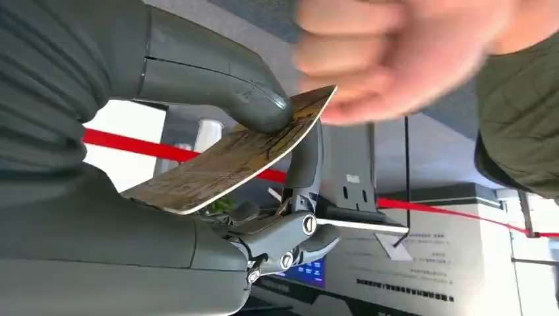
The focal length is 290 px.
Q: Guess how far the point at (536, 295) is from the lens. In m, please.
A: around 3.6 meters
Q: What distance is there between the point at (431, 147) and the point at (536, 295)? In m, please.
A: around 2.6 meters
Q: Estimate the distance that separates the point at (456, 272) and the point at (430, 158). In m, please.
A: around 1.7 meters
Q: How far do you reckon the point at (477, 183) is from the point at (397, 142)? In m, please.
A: around 2.0 meters
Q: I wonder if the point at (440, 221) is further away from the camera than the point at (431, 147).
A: yes
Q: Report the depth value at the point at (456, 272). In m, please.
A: around 3.8 meters
